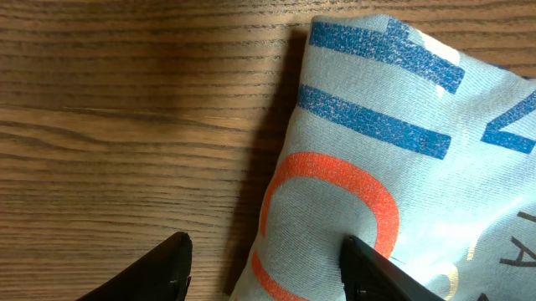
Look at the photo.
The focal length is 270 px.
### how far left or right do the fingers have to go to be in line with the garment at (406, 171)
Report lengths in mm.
Just about 52 mm right.

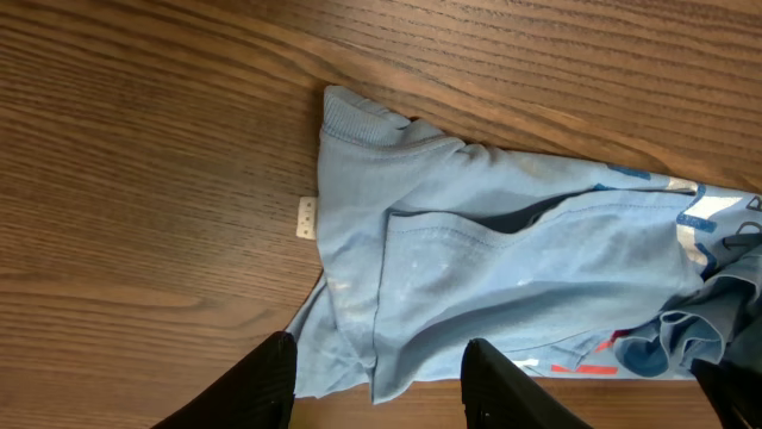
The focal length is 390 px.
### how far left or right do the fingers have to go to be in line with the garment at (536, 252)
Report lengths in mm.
Just about 91 mm right.

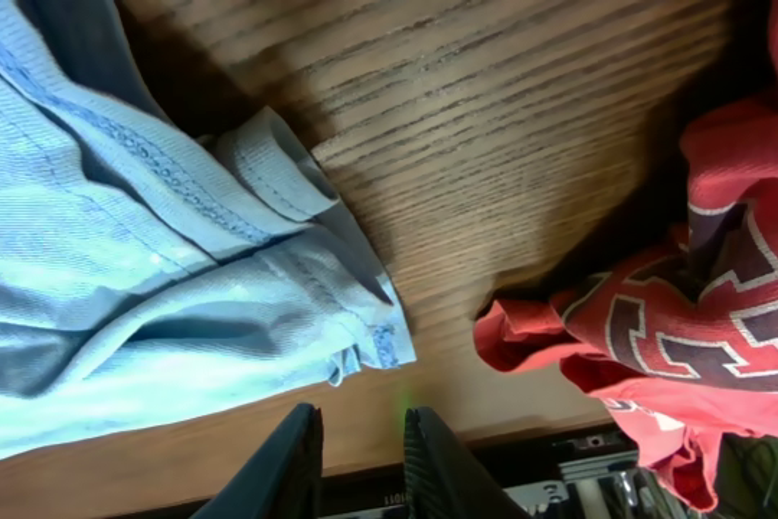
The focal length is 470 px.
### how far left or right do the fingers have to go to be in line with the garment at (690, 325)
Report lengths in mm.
Just about 76 mm right.

